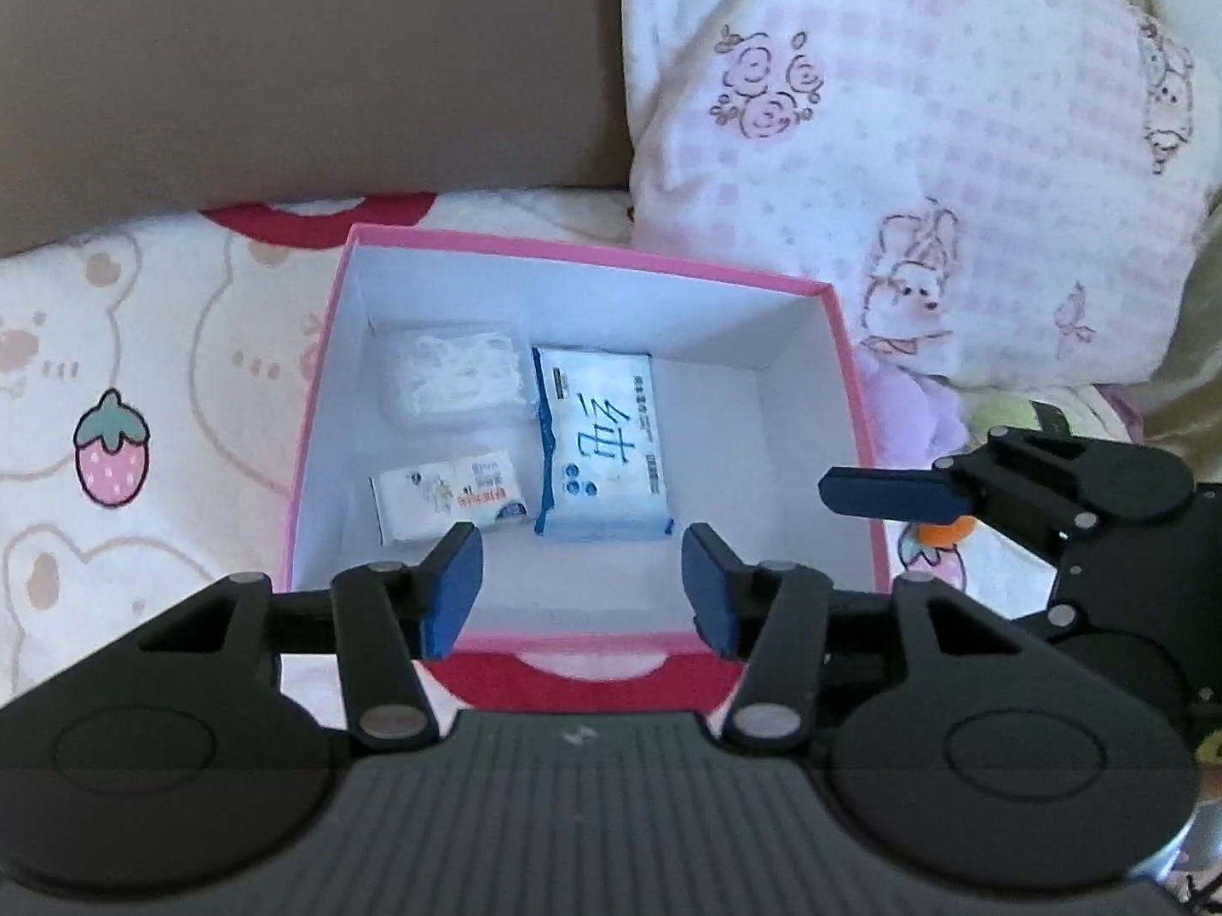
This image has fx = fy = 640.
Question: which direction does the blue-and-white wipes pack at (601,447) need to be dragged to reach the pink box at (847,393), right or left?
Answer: right

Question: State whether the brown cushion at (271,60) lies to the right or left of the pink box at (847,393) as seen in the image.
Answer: left

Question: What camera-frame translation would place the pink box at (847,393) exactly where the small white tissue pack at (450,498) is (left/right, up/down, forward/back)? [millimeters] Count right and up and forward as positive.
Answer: [-226, -59, 6]

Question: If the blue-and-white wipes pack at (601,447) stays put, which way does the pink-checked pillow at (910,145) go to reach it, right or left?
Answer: left

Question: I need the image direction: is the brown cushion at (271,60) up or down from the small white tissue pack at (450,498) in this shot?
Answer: up

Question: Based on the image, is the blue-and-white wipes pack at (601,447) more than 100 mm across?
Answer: no

